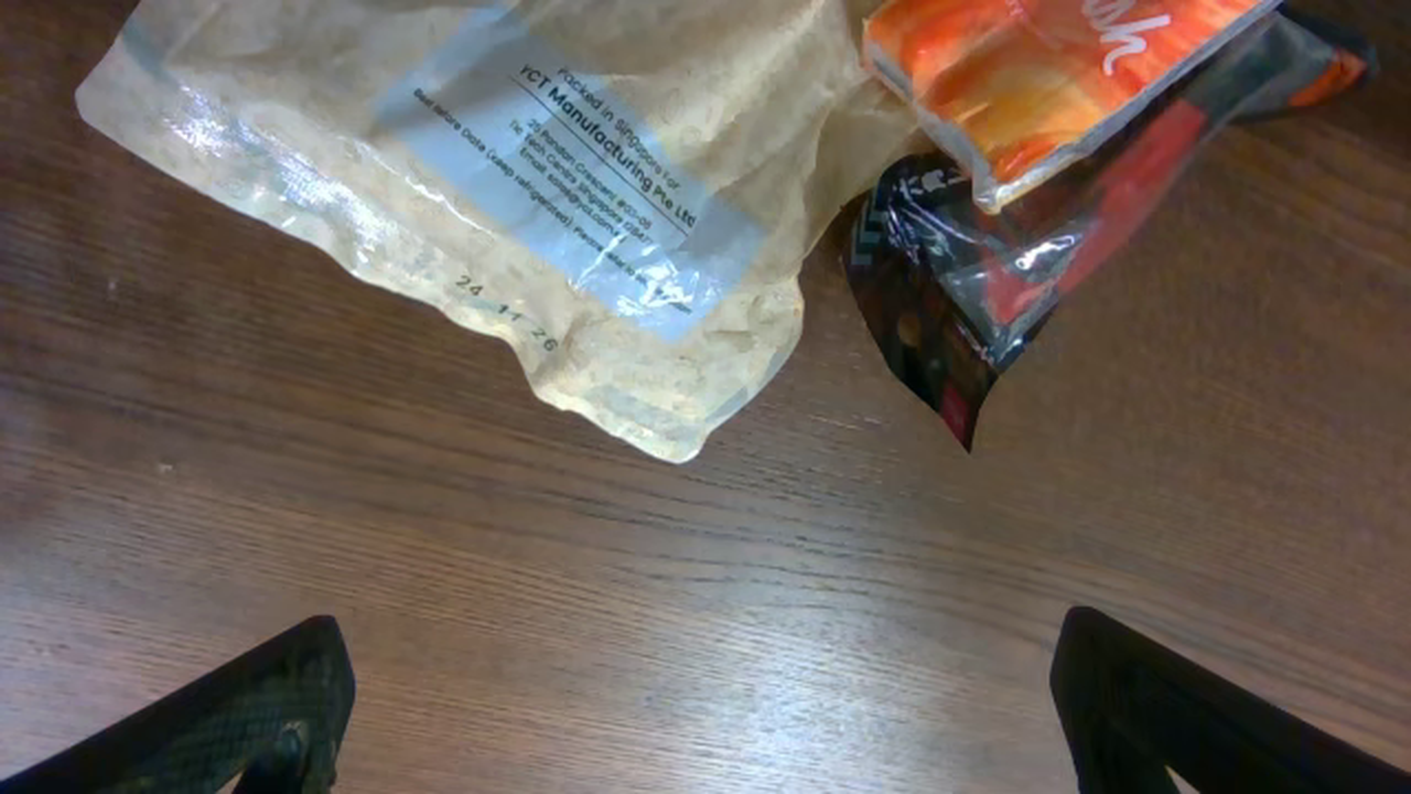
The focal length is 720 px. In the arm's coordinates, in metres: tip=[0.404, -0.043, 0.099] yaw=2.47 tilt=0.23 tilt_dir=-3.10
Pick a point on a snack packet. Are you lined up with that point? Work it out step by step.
Snack packet: at (576, 166)
Spot straight below the gripper: (641, 422)
Gap right in the image ~ -0.014 m
Gap up in the image ~ 0.061 m
Image right, in the arm's axes = (cos(yaw), sin(yaw)) = (cos(2.47), sin(2.47)) = (-0.783, 0.622)
Image up, in the arm's axes = (-sin(yaw), cos(yaw)) = (-0.622, -0.783)
Move = gap right * image right + gap up * image up = -0.014 * (-0.783, 0.622) + 0.061 * (-0.622, -0.783) = (-0.027, -0.056) m
Target = tip + move = (0.404, -0.043) + (-0.027, -0.056) = (0.377, -0.099) m
Length of the move = sqrt((-0.027)**2 + (-0.056)**2) = 0.062 m
Lined up (within 0.02 m)? 0.062 >= 0.02, so no
